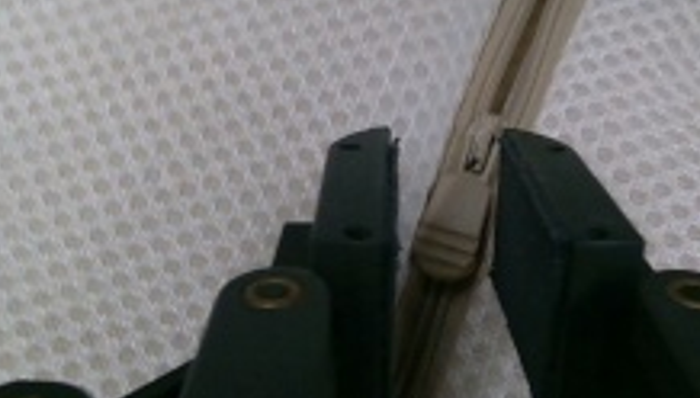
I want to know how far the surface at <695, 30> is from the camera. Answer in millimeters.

126

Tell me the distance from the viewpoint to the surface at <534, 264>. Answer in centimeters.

7.9

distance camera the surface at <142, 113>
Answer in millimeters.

123

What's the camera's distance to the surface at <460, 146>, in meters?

0.109

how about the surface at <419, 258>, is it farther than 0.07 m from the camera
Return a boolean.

True

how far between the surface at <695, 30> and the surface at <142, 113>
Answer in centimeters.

10.2

